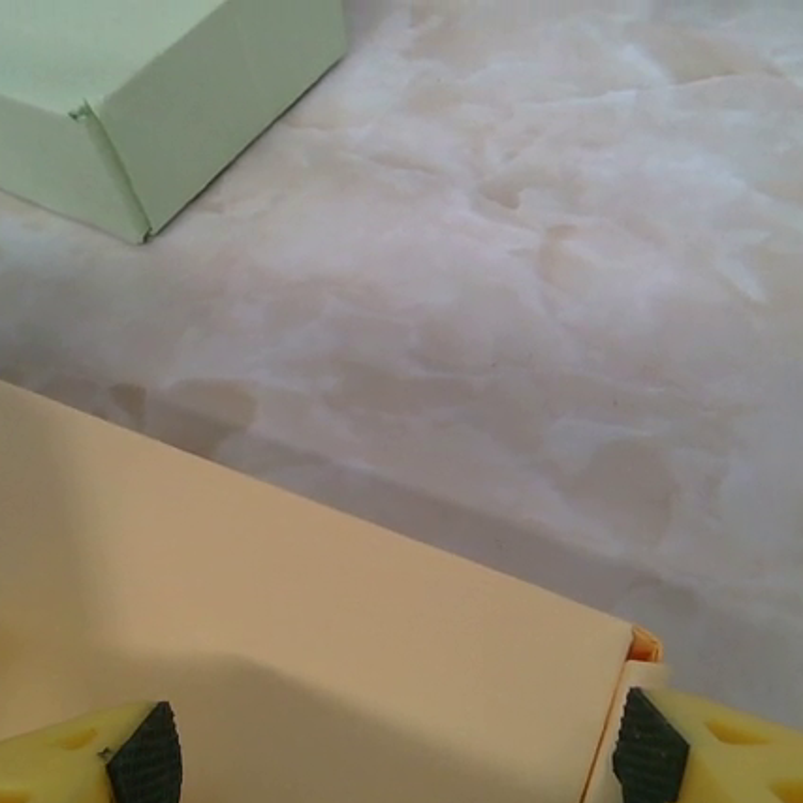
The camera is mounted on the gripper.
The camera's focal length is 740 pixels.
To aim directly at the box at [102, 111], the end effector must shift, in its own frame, up.
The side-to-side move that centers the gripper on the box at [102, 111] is 2.9 in left.
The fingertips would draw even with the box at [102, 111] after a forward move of 5.3 in.
